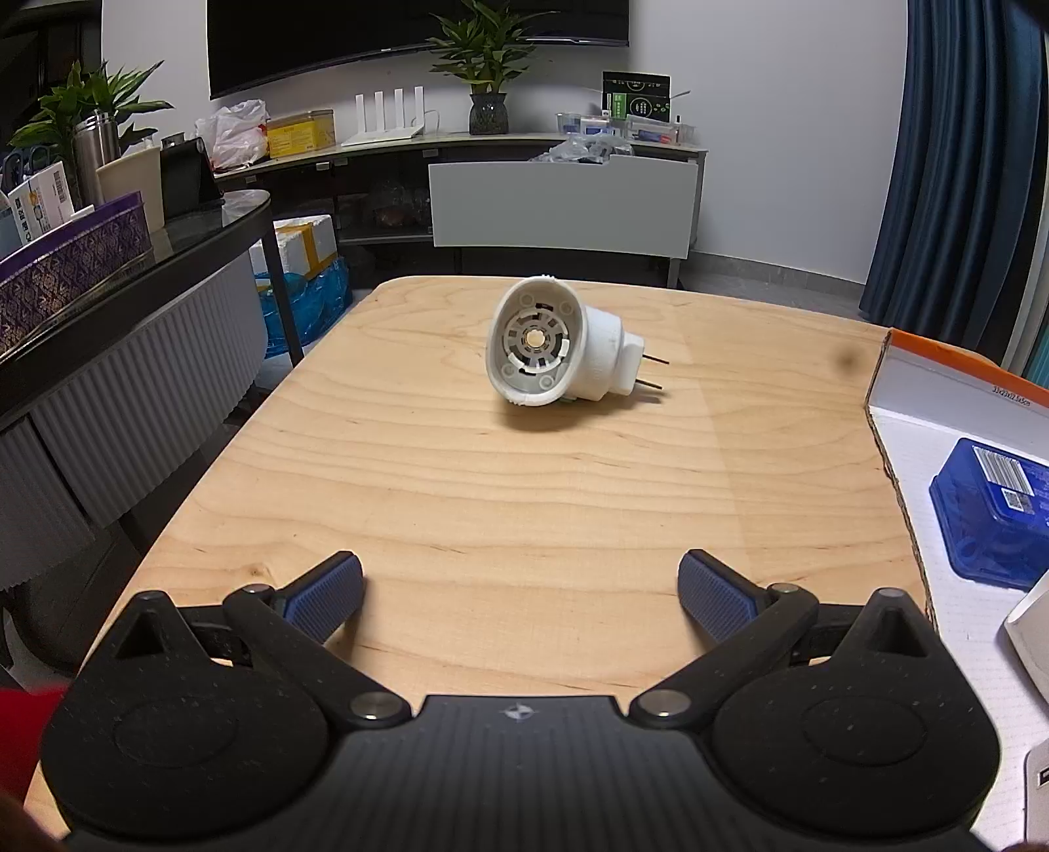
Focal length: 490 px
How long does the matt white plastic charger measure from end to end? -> Approximately 6.8 cm
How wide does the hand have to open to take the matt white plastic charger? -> Approximately 4.5 cm
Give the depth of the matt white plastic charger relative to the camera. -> Approximately 20.7 cm
